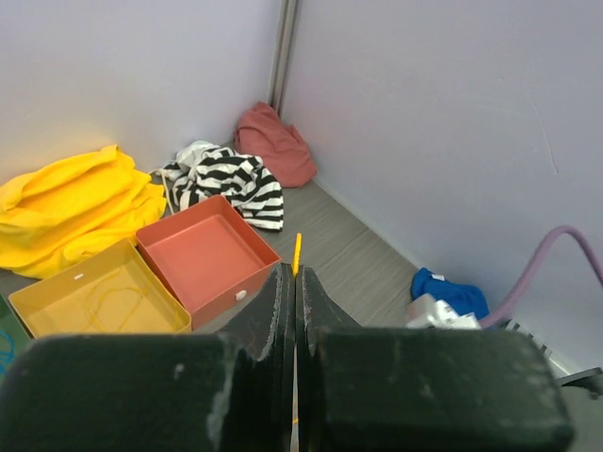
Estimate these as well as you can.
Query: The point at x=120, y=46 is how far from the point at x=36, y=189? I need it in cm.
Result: 26.1
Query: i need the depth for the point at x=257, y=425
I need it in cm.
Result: 5.4
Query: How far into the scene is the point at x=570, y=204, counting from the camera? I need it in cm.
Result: 56.9
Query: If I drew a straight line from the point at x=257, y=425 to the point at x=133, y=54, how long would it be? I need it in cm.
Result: 70.0
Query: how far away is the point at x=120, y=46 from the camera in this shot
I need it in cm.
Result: 58.9
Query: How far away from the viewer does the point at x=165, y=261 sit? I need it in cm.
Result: 68.3
